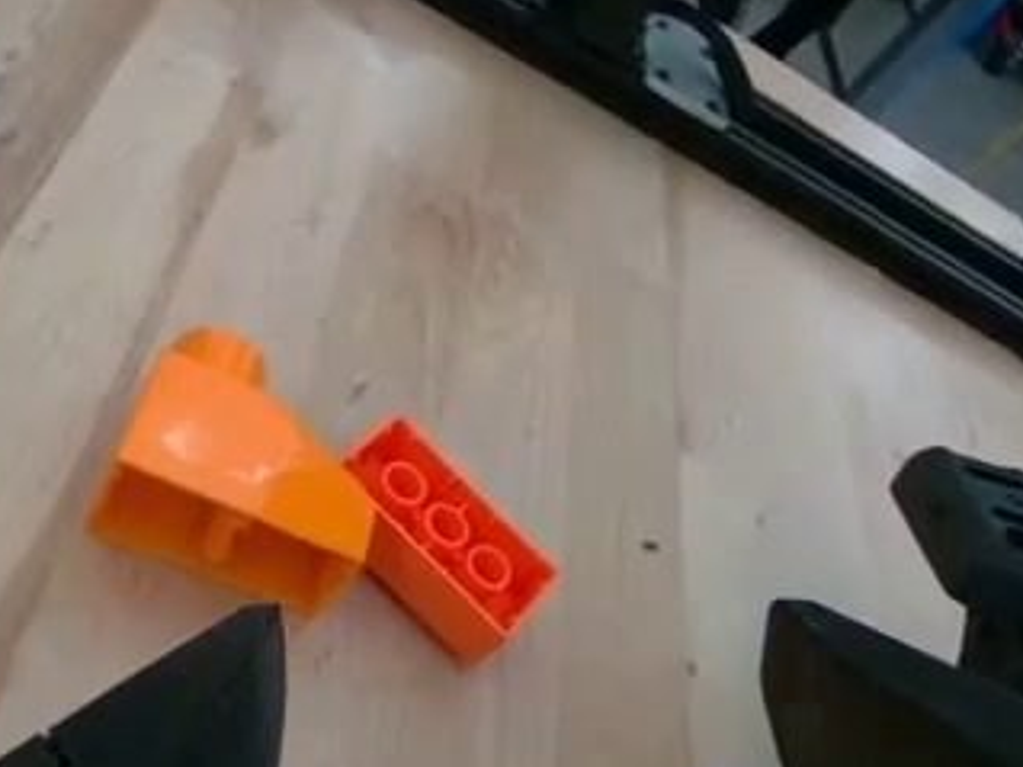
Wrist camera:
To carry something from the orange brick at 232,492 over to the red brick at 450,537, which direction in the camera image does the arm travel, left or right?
Right.
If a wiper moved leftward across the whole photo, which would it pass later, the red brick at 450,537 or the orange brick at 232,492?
The orange brick.
